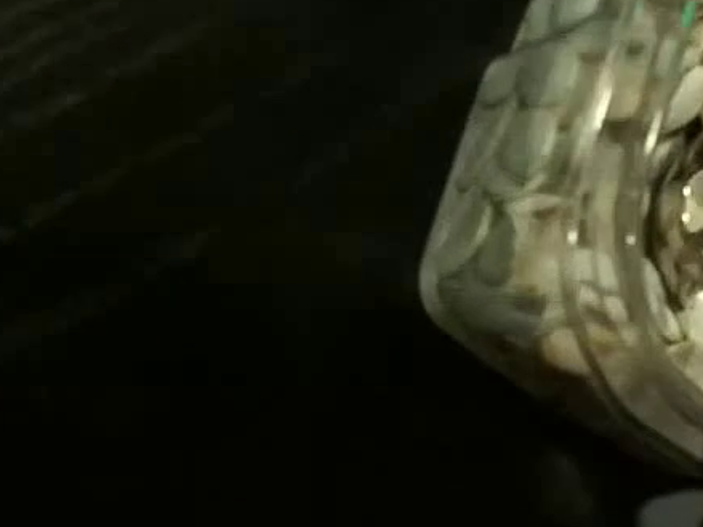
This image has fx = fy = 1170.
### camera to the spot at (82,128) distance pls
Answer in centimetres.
19.2 centimetres

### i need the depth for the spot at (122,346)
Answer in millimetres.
192 millimetres

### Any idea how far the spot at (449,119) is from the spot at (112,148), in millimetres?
70 millimetres

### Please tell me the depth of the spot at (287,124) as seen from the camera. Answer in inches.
8.4 inches

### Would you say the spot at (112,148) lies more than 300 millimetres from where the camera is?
no

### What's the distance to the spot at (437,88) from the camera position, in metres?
0.234 metres

